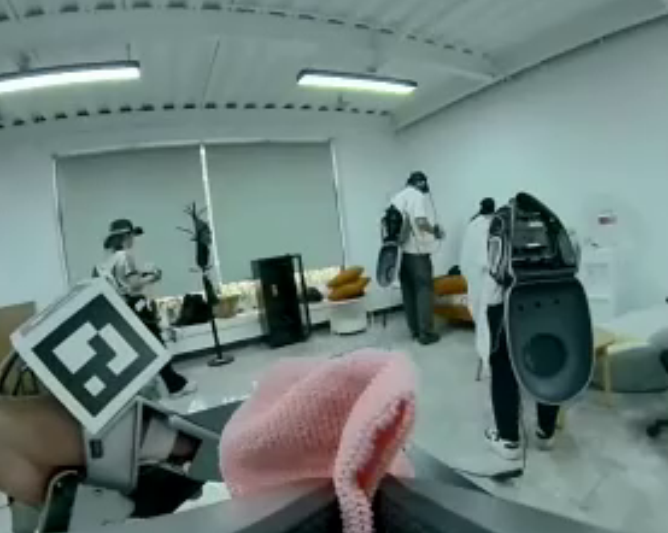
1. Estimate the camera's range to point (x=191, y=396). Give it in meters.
Roughly 2.860m
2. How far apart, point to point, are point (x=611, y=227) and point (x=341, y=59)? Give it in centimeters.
Roughly 282.4cm
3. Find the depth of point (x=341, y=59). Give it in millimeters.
Roughly 3226mm
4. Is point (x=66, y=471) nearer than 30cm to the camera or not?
Yep
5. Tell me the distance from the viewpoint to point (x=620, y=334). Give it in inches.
Roughly 75.1in
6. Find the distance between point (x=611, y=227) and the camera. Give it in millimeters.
Roughly 2494mm
